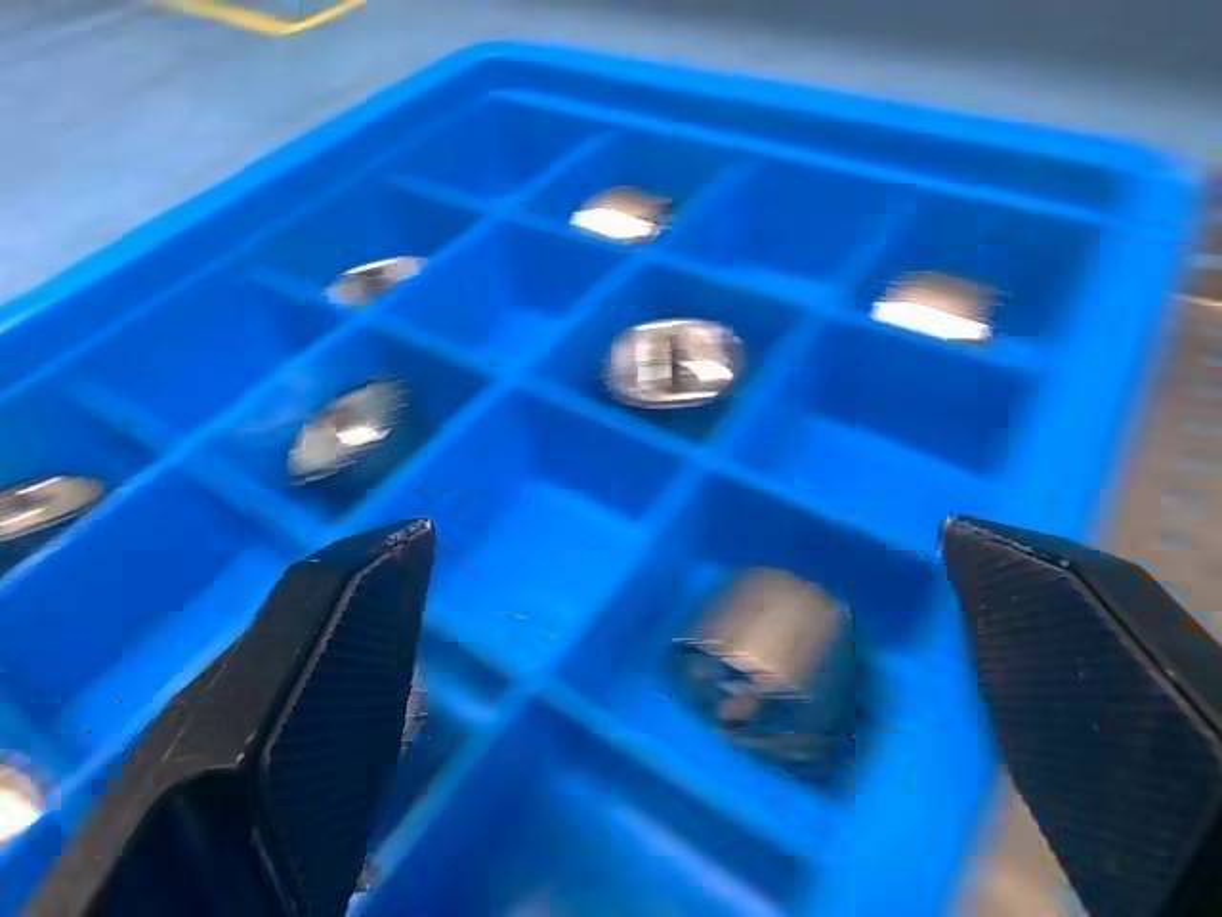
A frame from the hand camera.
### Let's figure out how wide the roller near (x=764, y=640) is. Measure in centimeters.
3.4 centimeters

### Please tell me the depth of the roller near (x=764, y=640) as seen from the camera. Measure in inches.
5.5 inches

